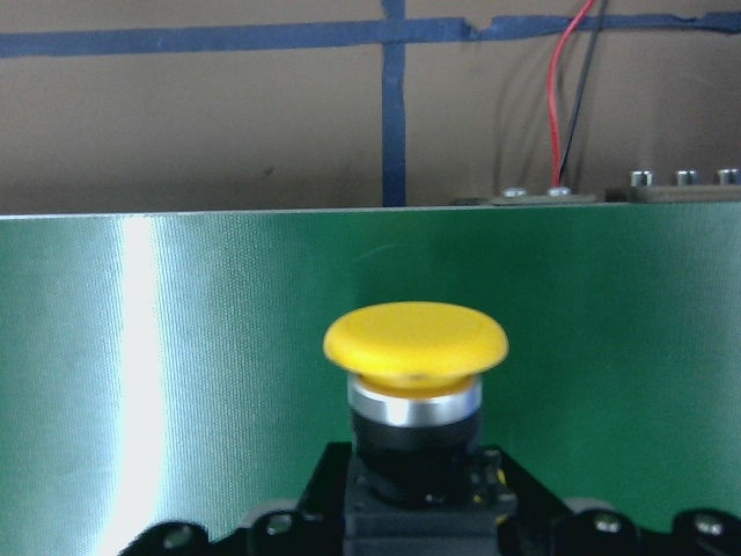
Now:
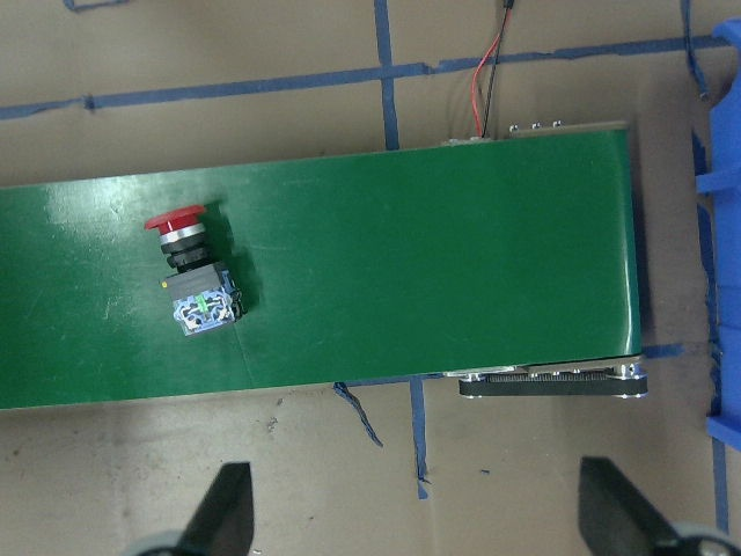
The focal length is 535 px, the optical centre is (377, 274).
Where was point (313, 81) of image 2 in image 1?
[258, 39]
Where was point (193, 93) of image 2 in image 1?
[41, 46]
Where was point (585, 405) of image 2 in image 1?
out of view
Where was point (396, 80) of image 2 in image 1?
[410, 47]
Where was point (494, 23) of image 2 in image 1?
out of view
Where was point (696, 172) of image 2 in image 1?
out of view
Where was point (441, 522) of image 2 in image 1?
out of view
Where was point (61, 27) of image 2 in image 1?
out of view
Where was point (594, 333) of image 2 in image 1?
out of view
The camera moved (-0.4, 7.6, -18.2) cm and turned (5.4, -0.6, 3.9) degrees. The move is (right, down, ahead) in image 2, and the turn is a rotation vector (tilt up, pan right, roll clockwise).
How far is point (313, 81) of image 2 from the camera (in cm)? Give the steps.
Same point in image 1: (258, 39)
Lens distortion: small
Corrected for the turn = (258, 39) rotated by (-5.4, 0.6, -3.9) degrees = (254, 105)
Disparity in x = 254 - 313 = -59 px
Pixels from centre = 254 - 377 = -123 px
Depth = (focal length × move right - pixels from centre × move ahead) / disparity = (535 × (-0.4) - (-123) × (-18.2)) / (-59) = (-214 - 2238.6) / (-59) = -2452.6 / (-59) = 41.6 cm
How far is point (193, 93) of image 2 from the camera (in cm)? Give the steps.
Same point in image 1: (41, 46)
Lens distortion: small
Corrected for the turn = (41, 46) rotated by (-5.4, 0.6, -3.9) degrees = (47, 127)
Disparity in x = 47 - 193 = -146 px
Pixels from centre = 47 - 377 = -330 px
Depth = (focal length × move right - pixels from centre × move ahead) / disparity = (535 × (-0.4) - (-330) × (-18.2)) / (-146) = (-214 - 6006) / (-146) = -6220 / (-146) = 42.6 cm
